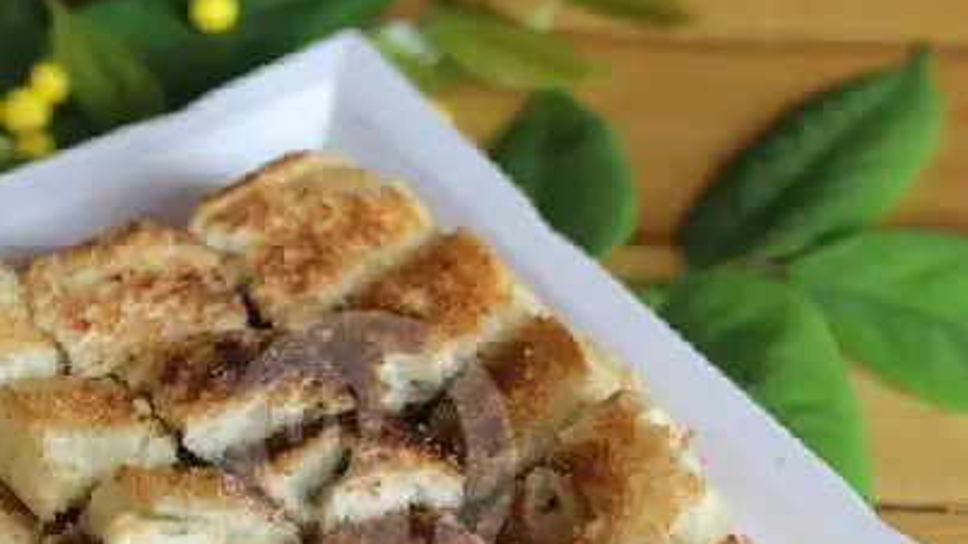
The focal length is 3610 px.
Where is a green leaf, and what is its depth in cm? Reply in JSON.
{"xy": [261, 22], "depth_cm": 67.0}
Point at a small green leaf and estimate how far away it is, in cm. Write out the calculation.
Position in the image: (819, 167)
Endpoints: (687, 256), (937, 90)
Apparent span = sqrt((937 - 687)^2 + (256 - 90)^2) = 300 px
Actual span ≈ 5.4 cm
Distance = focal length * actual span / apparent span = 3610 * 5.4 / 300 = 65.0 cm
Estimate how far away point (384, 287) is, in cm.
57.5
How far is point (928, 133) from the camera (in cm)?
66.1
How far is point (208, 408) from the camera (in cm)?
54.9
